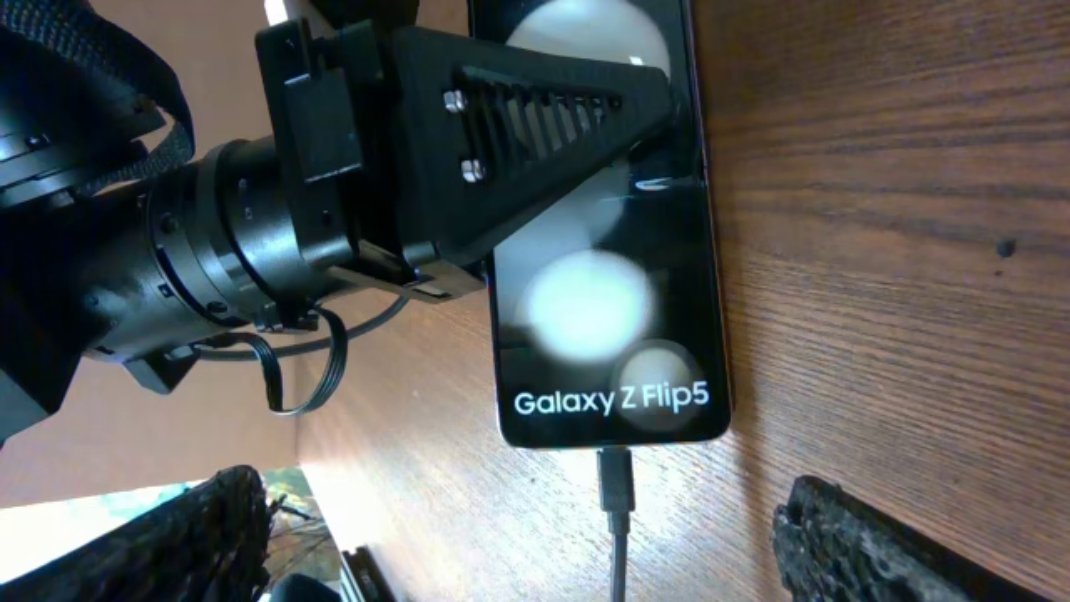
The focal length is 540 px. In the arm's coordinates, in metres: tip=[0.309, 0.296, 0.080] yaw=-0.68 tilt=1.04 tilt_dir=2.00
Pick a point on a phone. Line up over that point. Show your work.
Phone: at (611, 365)
Going straight down, the gripper lands at: (813, 427)
Gap right in the image ≈ -0.047 m
Gap up in the image ≈ 0.013 m
Image right, in the arm's axes = (cos(yaw), sin(yaw)) = (cos(-0.68), sin(-0.68)) = (0.778, -0.629)
Image up, in the arm's axes = (-sin(yaw), cos(yaw)) = (0.629, 0.778)
Move = gap right × image right + gap up × image up = -0.047 × (0.778, -0.629) + 0.013 × (0.629, 0.778) = (-0.028, 0.040) m
Goal = tip + move = (0.309, 0.296) + (-0.028, 0.040) = (0.281, 0.336) m
Length of the move = √((-0.028)² + 0.040²) = 0.049 m
Lined up before moving (within 0.02 m)? 0.049 ≥ 0.02, so no
